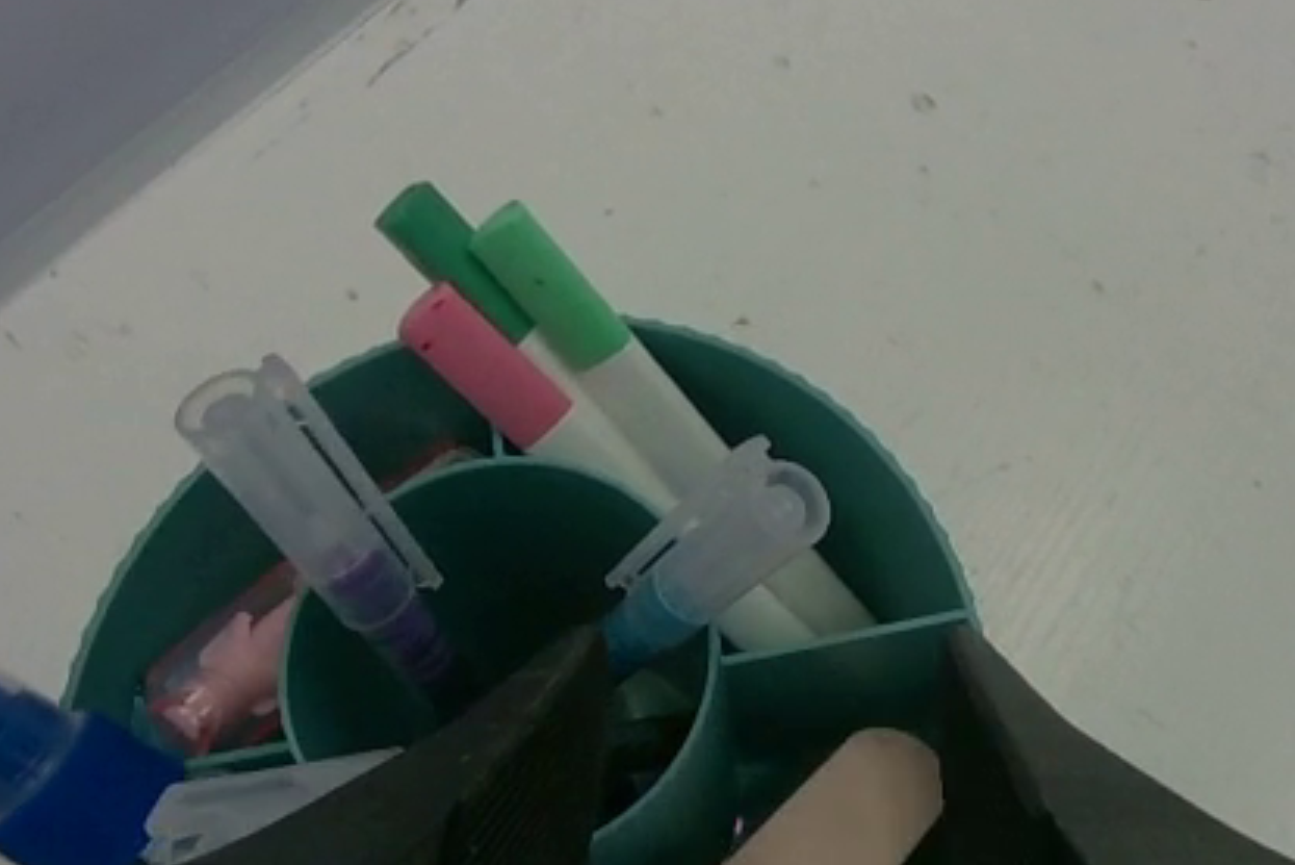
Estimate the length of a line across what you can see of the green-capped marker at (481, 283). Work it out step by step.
Real size ≈ 3.1 cm
Endpoints: (395, 197), (530, 332)
Size in pixels = sqrt((530 - 395)^2 + (332 - 197)^2) = 191 px
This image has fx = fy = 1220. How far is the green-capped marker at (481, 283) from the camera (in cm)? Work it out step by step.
Depth = focal length * real size / size in pixels = 1220 * 3.1 / 191 = 19.8 cm
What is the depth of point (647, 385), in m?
0.219
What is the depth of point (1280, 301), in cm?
34.9
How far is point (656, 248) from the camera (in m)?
0.350
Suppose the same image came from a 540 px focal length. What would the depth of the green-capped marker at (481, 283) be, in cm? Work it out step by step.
Depth = focal length * real size / size in pixels = 540 * 3.1 / 191 = 8.8 cm
